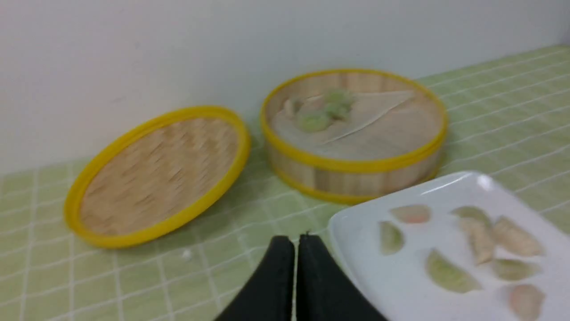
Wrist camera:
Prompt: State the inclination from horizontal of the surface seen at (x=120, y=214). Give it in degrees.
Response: 14

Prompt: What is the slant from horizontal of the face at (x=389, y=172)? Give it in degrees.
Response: 89

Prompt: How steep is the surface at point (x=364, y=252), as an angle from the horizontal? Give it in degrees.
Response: 7

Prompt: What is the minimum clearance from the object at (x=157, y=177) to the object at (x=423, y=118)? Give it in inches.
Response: 1.0

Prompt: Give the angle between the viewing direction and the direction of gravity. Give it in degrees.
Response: 52

